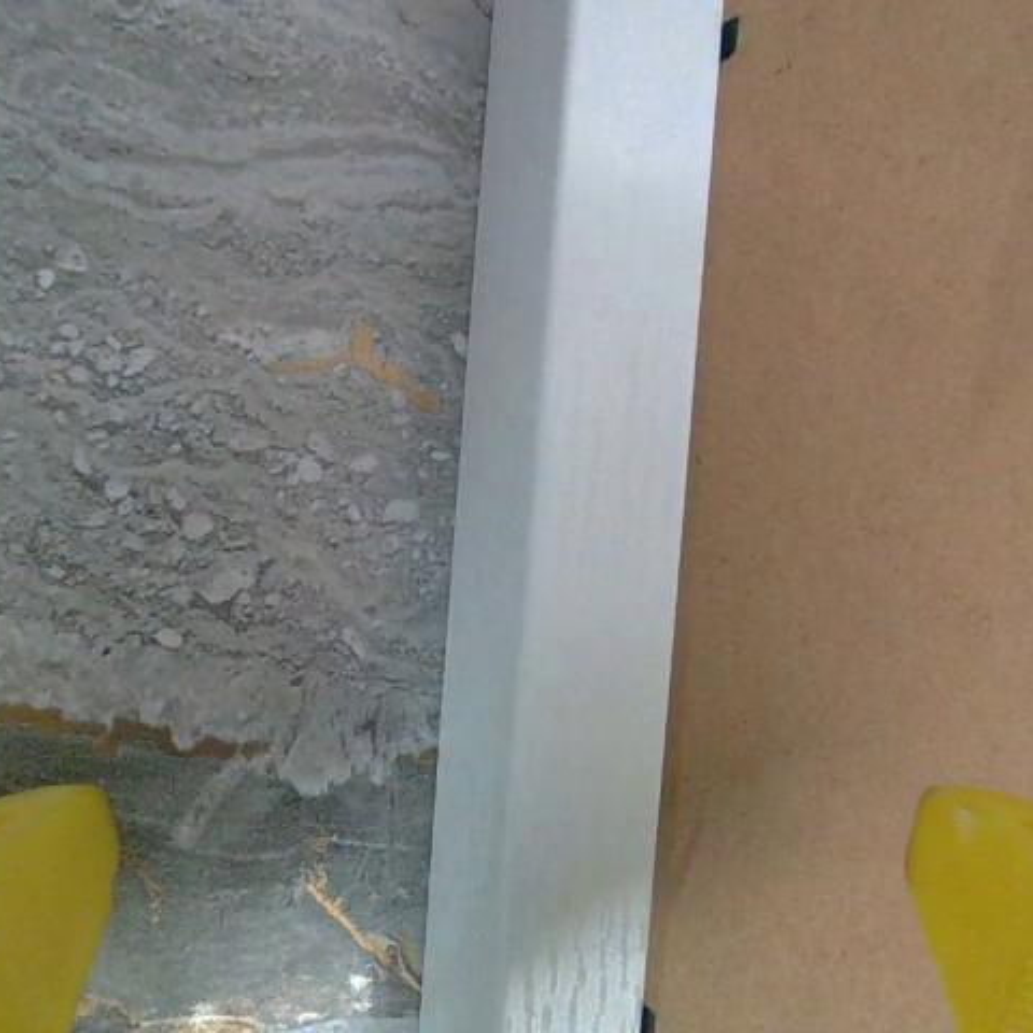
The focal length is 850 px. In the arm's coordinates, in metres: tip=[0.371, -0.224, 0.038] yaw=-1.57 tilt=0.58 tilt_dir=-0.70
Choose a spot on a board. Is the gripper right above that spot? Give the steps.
Board: at (920, 431)
Spot straight below the gripper: (511, 835)
Offset right in the image ~ 0.087 m
Offset up in the image ~ 0.048 m
Image right, in the arm's axes = (cos(yaw), sin(yaw)) = (cos(-1.57), sin(-1.57)) = (0.001, -1.000)
Image up, in the arm's axes = (-sin(yaw), cos(yaw)) = (1.000, 0.001)
Move = offset right * image right + offset up * image up = 0.087 * (0.001, -1.000) + 0.048 * (1.000, 0.001) = (0.048, -0.087) m
New position = tip + move = (0.371, -0.224) + (0.048, -0.087) = (0.419, -0.311) m
Distance to move = sqrt(0.048**2 + (-0.087)**2) = 0.099 m
Lined up (within 0.02 m)? 0.099 >= 0.02, so no
